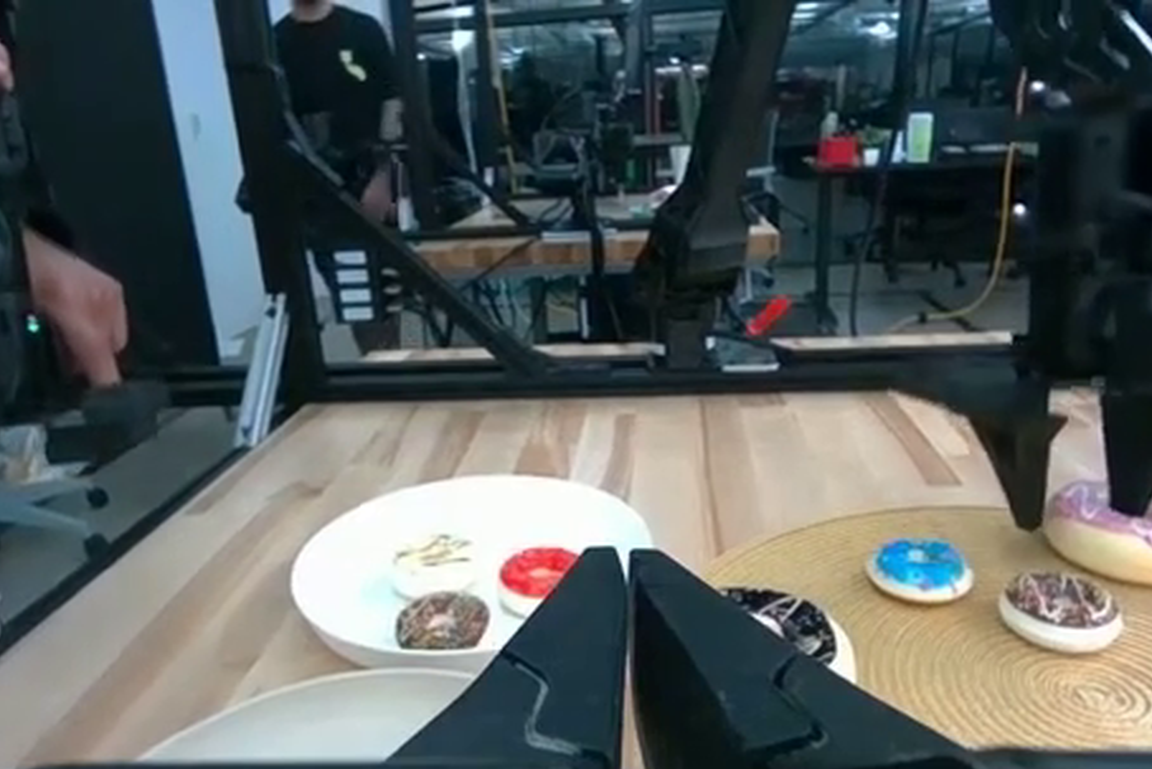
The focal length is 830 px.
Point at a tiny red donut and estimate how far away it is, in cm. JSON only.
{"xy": [539, 567], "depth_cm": 43.5}
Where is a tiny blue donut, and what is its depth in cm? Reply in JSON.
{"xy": [922, 572], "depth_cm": 41.5}
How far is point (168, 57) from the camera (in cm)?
308.4
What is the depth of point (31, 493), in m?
2.451
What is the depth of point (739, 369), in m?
0.757
